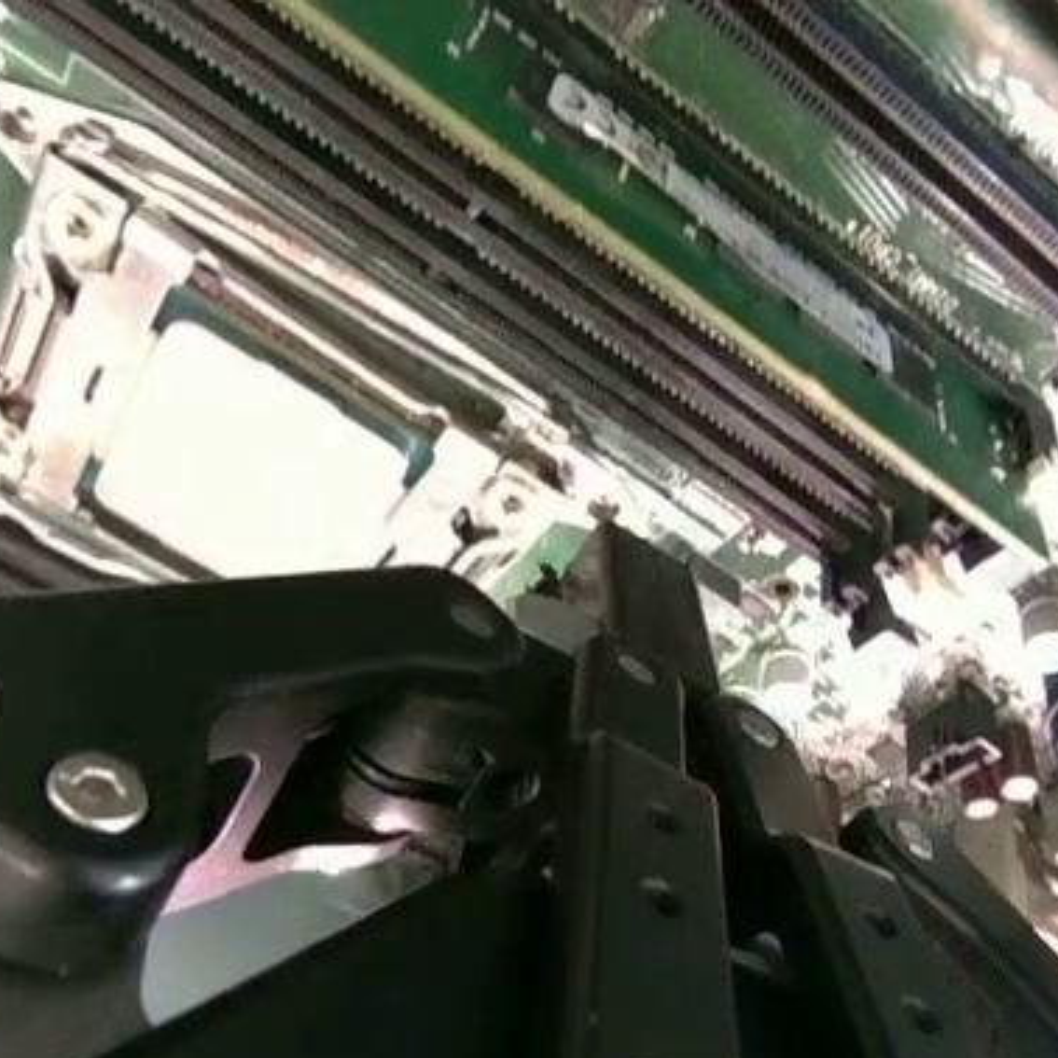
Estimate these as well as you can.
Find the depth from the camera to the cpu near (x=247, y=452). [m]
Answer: The depth is 0.164 metres.
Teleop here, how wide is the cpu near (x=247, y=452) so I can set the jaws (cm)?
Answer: About 4.3 centimetres.
